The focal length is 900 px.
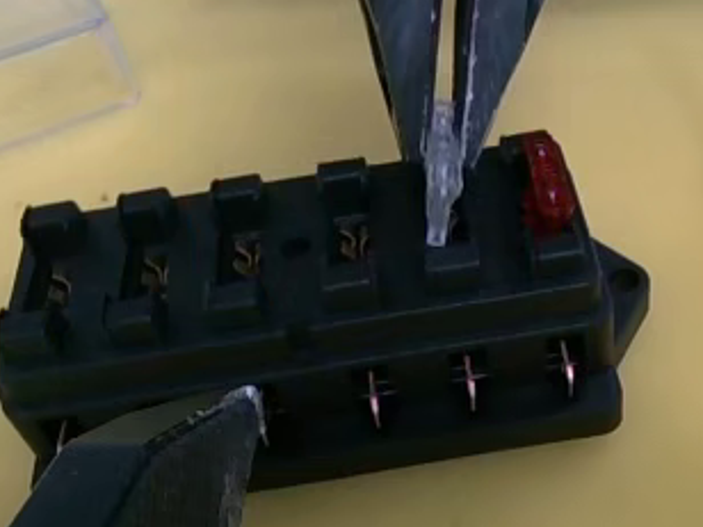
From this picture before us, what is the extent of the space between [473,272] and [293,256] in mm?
30

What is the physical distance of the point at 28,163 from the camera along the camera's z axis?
207 mm

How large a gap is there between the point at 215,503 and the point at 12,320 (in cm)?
6.0

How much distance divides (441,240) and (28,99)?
5.09 inches

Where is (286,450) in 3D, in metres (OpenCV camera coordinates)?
(-0.010, 0.028, 0.137)

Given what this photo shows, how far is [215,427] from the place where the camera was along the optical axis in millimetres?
90

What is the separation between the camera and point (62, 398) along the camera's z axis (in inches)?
5.22

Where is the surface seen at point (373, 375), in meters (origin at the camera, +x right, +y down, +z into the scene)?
(0.003, 0.016, 0.131)

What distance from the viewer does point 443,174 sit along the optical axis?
0.426 feet

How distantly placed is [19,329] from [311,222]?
4.5 cm

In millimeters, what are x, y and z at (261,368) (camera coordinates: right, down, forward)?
(-13, 15, 131)

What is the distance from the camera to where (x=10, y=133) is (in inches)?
8.46

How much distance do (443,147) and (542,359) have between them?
3.4 centimetres

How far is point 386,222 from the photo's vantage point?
5.48 inches

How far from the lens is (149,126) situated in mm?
209

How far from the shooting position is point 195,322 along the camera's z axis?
0.437ft

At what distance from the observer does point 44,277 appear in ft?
0.481

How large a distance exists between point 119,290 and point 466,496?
0.061 meters
